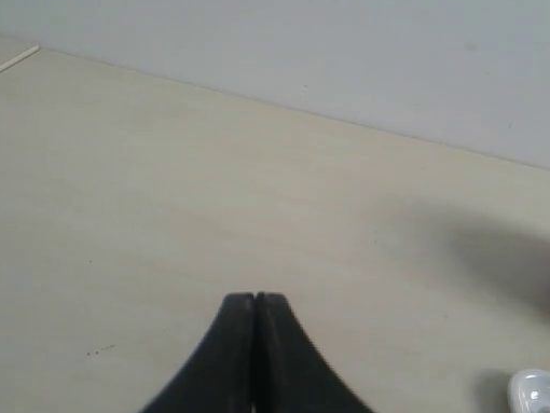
1. Which of these is closer to the viewer: pixel (18, 336) or pixel (122, 193)?
The closer one is pixel (18, 336).
2. Which is the more faraway one, pixel (244, 388) or pixel (276, 93)?
Pixel (276, 93) is further away.
3. In this picture, how far from the camera is pixel (534, 182)?
Close to 63.3 centimeters.
4. Q: distance between pixel (122, 193) and pixel (318, 104)?
Close to 30.5 centimeters.
5. Is pixel (232, 277) farther from the camera than pixel (318, 104), or is it the other way around?
Pixel (318, 104) is the farther one.
6. Pixel (276, 93) is how far from pixel (244, 388)?
It comes to 60.7 centimeters.
7. How much is the distance from pixel (232, 277) to pixel (534, 182)?
About 41.6 centimeters, straight-line.
